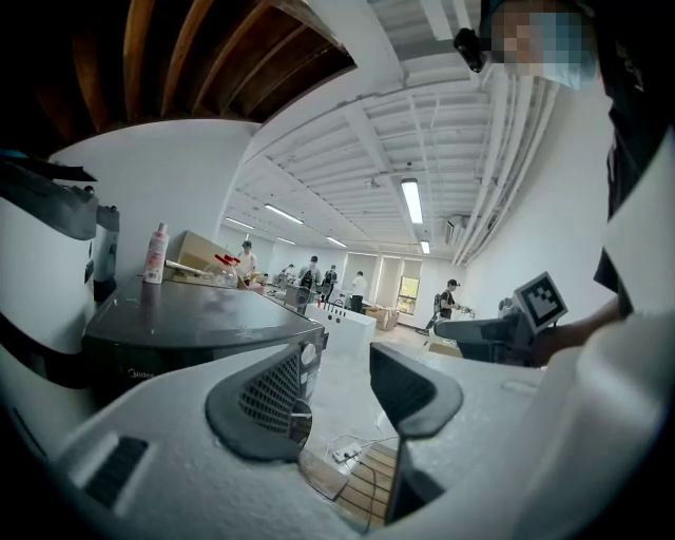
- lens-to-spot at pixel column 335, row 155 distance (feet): 6.3
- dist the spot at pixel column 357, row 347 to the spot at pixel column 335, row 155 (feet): 10.2
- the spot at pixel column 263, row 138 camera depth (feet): 4.7
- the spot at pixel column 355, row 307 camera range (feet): 15.0
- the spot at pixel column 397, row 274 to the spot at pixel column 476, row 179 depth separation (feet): 10.7
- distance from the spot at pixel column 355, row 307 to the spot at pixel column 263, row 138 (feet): 14.3
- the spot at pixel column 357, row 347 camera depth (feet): 8.9
